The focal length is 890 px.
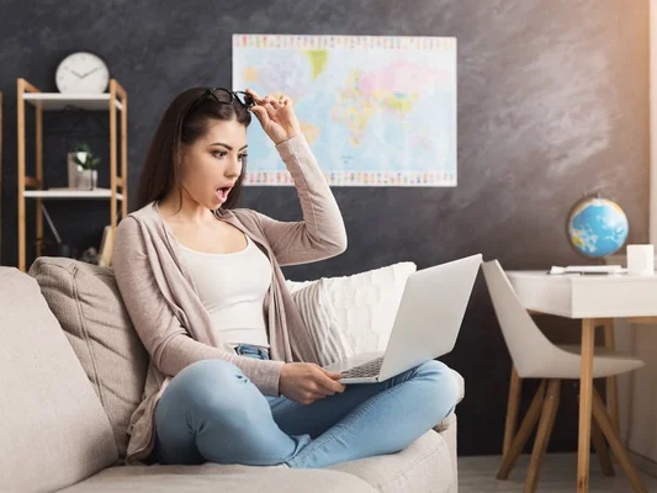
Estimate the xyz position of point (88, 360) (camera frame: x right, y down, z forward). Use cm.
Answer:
(-52, 25, 193)

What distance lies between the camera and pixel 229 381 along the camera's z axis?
168 cm

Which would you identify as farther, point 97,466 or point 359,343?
point 359,343

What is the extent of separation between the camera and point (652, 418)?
136 inches

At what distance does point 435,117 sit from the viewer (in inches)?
143

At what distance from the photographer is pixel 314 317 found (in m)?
2.40

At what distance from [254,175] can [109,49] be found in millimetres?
757

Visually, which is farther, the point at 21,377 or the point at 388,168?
the point at 388,168

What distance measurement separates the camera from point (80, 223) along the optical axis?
357 centimetres

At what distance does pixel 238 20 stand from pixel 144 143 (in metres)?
0.62

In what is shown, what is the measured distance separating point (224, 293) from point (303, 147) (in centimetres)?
46

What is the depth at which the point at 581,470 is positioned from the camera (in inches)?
112

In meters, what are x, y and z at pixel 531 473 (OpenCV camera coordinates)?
(0.70, 0.78, 3.06)

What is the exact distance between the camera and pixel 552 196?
12.1ft

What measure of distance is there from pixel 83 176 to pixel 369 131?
3.72ft

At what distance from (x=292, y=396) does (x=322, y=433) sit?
6.9 inches

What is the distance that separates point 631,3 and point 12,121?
2.56 m

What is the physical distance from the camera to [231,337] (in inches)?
83.2

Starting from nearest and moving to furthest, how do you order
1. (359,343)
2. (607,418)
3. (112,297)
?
1. (112,297)
2. (359,343)
3. (607,418)

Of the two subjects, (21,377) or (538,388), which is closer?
(21,377)

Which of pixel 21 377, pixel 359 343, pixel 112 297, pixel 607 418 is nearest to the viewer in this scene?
pixel 21 377

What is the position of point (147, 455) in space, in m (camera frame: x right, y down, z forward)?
(-0.37, 0.43, 1.84)

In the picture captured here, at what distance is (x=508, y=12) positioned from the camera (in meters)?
3.65
